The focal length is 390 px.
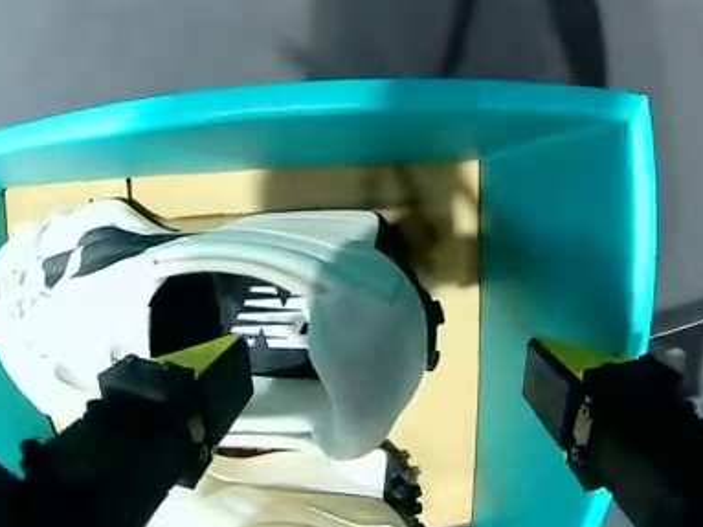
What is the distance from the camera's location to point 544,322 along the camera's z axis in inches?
5.29

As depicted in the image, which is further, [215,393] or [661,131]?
[661,131]

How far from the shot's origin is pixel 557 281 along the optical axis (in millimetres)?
121

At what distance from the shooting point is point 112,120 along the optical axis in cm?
7.4

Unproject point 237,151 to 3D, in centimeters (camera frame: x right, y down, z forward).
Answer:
(-4.0, -3.7, 12.5)

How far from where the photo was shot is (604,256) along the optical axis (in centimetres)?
9.1

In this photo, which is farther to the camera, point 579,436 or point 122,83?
point 122,83

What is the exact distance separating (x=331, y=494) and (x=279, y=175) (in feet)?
0.600

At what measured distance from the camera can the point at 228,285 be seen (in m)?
0.172

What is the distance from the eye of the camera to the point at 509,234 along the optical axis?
6.48 inches

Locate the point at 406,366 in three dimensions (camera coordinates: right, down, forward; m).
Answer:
(0.016, 0.032, 0.116)

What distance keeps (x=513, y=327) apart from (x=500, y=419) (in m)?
0.061

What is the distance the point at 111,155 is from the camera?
0.358 feet

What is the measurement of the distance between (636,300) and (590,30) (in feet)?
0.706

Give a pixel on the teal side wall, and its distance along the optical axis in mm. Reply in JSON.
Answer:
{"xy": [566, 224], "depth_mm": 111}

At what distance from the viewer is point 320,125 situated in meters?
0.086

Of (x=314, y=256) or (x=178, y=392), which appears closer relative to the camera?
(x=178, y=392)

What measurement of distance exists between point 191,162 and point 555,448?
18.6cm
